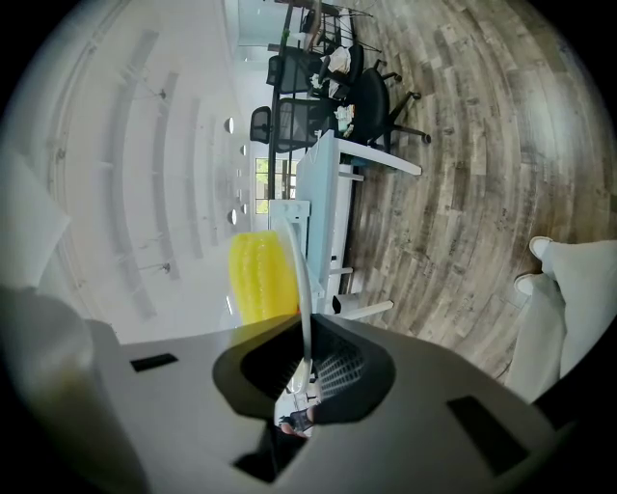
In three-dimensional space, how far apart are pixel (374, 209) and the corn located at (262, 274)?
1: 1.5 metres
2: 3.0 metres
1
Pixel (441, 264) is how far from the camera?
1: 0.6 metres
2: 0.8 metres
2
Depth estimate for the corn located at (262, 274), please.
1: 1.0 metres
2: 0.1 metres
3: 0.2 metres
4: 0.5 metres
2
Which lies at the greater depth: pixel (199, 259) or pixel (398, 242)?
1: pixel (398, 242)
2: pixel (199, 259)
2
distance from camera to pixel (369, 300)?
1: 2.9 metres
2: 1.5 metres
2
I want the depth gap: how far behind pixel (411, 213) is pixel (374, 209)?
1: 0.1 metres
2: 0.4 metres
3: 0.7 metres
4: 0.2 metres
2
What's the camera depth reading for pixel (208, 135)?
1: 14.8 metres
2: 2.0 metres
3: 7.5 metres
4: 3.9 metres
4
